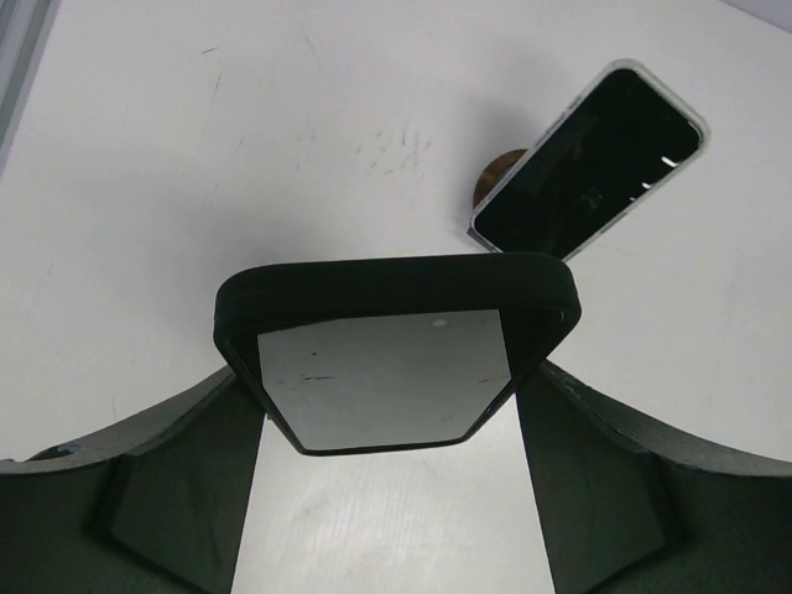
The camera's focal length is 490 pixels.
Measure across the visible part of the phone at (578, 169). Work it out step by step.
True size ~ 7.4 cm
Edges: (544, 135), (623, 214)
Apparent size = sqrt((623 - 544)**2 + (214 - 135)**2) = 112 px
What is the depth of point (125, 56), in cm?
34.9
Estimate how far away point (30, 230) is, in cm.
33.5
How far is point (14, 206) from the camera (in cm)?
33.4
